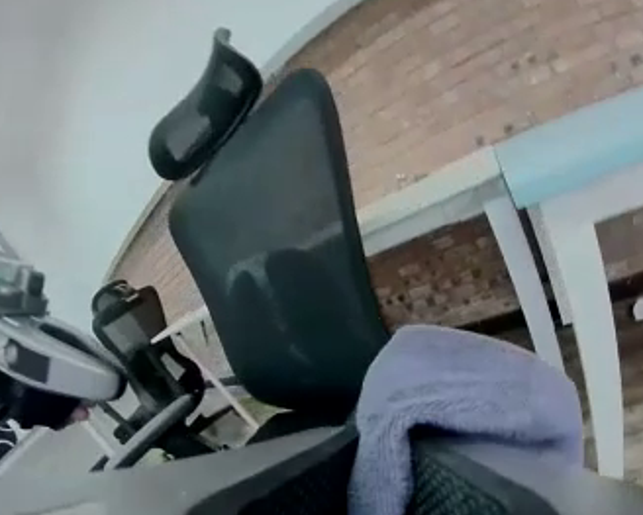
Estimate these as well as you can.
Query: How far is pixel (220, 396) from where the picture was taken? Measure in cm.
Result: 233 cm.
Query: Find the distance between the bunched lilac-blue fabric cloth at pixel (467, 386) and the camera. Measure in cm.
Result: 10 cm.
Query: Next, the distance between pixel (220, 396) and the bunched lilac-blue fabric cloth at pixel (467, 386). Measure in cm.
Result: 265 cm.
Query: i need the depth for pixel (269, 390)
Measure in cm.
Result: 65 cm.
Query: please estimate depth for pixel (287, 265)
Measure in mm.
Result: 476 mm.
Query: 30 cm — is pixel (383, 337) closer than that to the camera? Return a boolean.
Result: False
